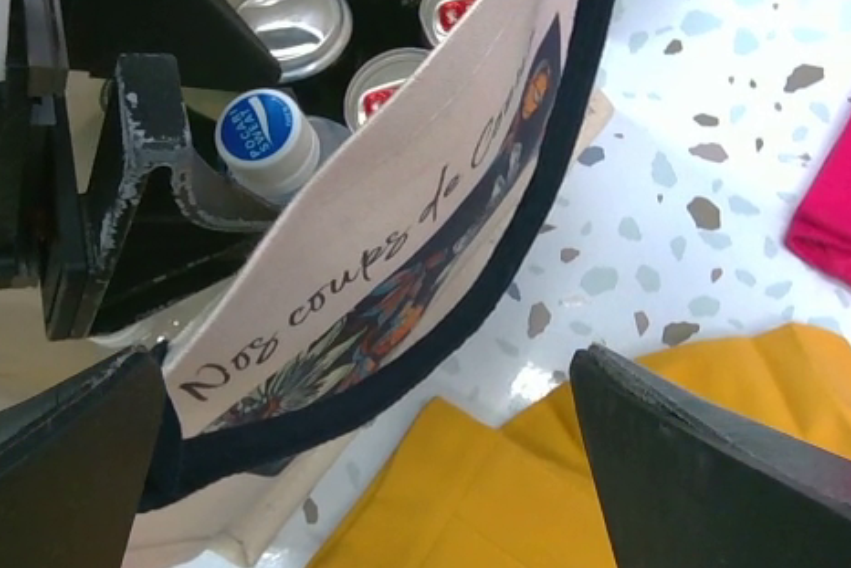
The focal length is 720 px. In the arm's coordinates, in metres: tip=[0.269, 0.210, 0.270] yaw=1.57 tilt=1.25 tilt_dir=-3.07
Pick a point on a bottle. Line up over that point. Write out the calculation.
Bottle: at (273, 147)
Going straight down, the gripper lands at: (462, 467)
Error right in the picture ≈ -0.039 m
Error up in the picture ≈ 0.082 m
Picture right, in the arm's axes = (cos(yaw), sin(yaw)) = (cos(1.57), sin(1.57)) = (0.001, 1.000)
Picture up, in the arm's axes = (-sin(yaw), cos(yaw)) = (-1.000, 0.001)
Move = error right × picture right + error up × picture up = -0.039 × (0.001, 1.000) + 0.082 × (-1.000, 0.001) = (-0.082, -0.039) m
Goal = tip + move = (0.269, 0.210) + (-0.082, -0.039) = (0.187, 0.171) m
Distance to move = √((-0.082)² + (-0.039)²) = 0.091 m
Lined up already (within 0.02 m)? 0.091 ≥ 0.02, so no
